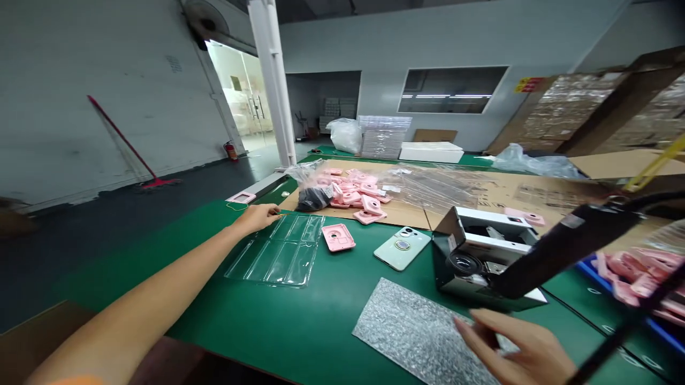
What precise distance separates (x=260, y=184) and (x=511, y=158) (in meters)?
1.546

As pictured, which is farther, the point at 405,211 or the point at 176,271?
the point at 405,211

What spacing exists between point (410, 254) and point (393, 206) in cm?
24.2

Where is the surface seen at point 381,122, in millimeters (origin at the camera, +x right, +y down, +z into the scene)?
(285, -618, 1056)

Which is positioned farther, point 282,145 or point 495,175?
point 495,175

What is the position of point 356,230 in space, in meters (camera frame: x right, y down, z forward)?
(0.061, 0.140, 0.502)

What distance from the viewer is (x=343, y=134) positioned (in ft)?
4.421

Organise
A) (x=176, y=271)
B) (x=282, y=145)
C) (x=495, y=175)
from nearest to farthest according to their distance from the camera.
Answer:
(x=176, y=271), (x=282, y=145), (x=495, y=175)

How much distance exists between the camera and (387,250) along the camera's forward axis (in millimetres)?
415

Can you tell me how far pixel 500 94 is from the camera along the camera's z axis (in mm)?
3742

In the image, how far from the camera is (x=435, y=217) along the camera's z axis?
0.554 metres

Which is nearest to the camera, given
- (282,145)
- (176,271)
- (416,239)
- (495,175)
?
(176,271)

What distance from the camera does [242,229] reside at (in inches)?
14.49

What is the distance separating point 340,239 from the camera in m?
0.438

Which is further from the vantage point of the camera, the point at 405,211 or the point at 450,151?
the point at 450,151

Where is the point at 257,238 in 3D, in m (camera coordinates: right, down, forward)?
(-0.216, 0.155, 0.455)

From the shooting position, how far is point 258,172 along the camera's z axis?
4.334m

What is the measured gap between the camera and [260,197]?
71.0 cm

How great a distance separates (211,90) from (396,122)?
3217 millimetres

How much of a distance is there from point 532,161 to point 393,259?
1307mm

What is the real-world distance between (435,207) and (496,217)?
0.780 ft

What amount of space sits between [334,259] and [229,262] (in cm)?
24.7

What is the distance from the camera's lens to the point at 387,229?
51.8cm
